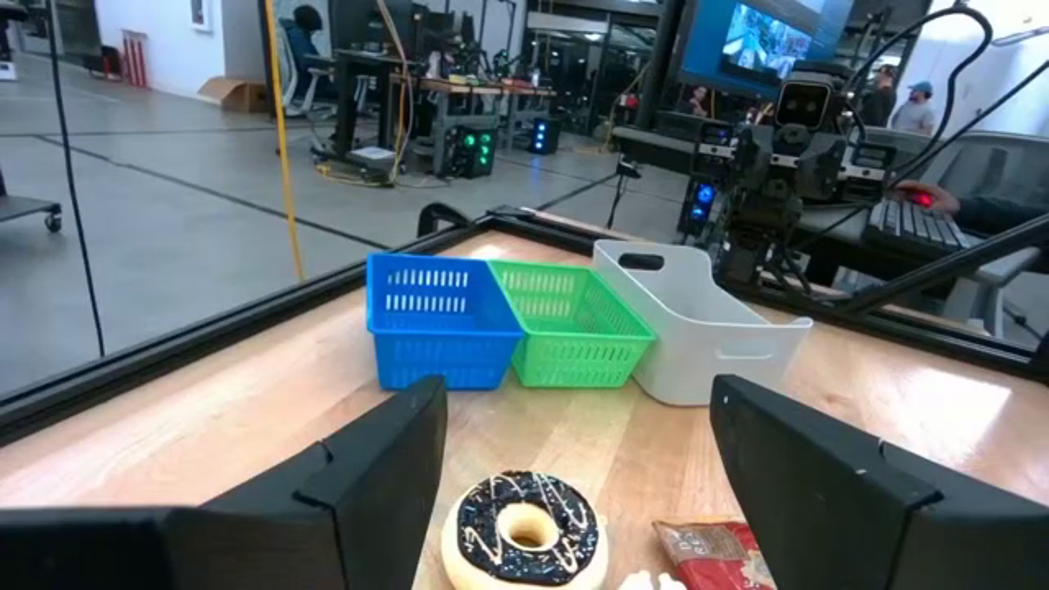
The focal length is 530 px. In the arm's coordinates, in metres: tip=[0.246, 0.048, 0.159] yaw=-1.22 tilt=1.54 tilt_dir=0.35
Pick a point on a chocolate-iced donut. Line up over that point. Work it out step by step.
Chocolate-iced donut: at (522, 538)
Going straight down, the gripper lands: below the image
Offset right in the image ≈ 0.010 m
Offset up in the image ≈ 0.104 m
Image right, in the arm's axes = (cos(yaw), sin(yaw)) = (cos(-1.22), sin(-1.22)) = (0.344, -0.939)
Image up, in the arm's axes = (-sin(yaw), cos(yaw)) = (0.939, 0.344)
Move = offset right * image right + offset up * image up = 0.010 * (0.344, -0.939) + 0.104 * (0.939, 0.344) = (0.101, 0.026) m
Target = tip + move = (0.246, 0.048) + (0.101, 0.026) = (0.347, 0.074) m
Distance to move = sqrt(0.101^2 + 0.026^2) = 0.104 m
Lined up to begin with (within 0.02 m)? 0.104 >= 0.02, so no
